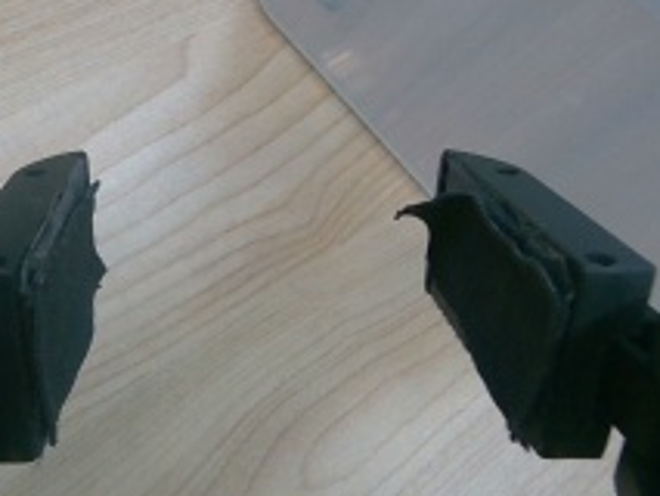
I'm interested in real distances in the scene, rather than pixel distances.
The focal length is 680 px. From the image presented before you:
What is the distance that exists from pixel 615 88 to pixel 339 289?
8.5 centimetres

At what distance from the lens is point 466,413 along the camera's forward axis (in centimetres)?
19.1

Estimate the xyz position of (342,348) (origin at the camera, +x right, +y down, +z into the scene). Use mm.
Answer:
(2, 27, 187)

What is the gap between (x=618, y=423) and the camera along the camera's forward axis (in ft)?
0.274

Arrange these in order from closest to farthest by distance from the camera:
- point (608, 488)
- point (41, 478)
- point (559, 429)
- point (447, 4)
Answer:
point (559, 429)
point (41, 478)
point (447, 4)
point (608, 488)

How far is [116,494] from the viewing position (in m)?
0.155

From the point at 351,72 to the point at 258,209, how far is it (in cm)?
5.3

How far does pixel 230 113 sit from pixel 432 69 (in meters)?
0.062

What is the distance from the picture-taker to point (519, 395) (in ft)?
0.300

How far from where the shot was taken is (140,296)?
0.176 m

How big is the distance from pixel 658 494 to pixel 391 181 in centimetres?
14.8

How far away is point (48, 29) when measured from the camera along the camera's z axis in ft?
0.658

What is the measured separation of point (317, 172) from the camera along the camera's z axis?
0.209 metres

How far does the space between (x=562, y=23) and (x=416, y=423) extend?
0.340 feet

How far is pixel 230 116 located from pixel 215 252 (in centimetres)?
4.7

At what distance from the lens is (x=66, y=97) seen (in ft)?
0.633

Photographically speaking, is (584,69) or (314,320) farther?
(314,320)

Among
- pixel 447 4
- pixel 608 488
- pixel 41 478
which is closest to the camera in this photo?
pixel 41 478

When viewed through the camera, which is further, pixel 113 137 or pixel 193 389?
pixel 113 137

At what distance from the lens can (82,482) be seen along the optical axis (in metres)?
0.153

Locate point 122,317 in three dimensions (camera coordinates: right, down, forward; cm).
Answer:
(-5.5, 1.8, 17.2)

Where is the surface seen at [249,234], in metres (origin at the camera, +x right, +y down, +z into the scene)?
(-0.024, -0.004, 0.193)

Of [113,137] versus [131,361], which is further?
[113,137]
